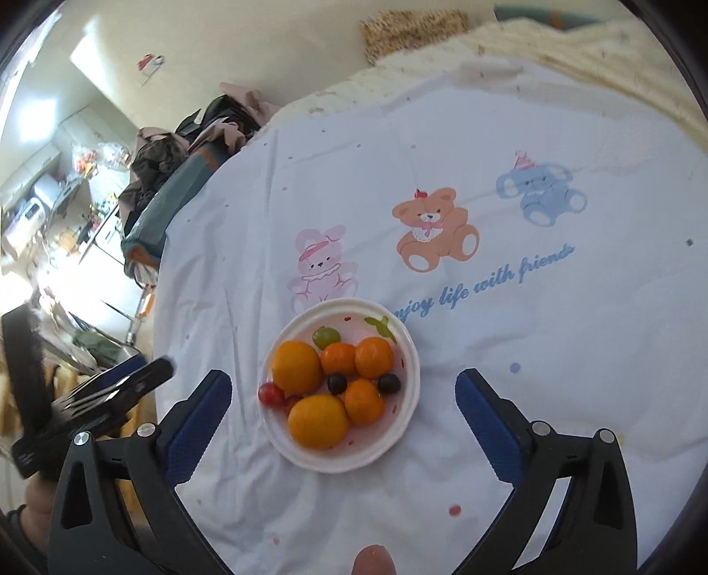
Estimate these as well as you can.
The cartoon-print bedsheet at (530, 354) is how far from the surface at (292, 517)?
about 11.7 inches
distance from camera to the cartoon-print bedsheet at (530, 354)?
about 8.0 inches
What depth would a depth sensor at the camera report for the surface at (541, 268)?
about 9.1 inches
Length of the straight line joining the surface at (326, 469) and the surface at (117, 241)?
about 114.2 inches
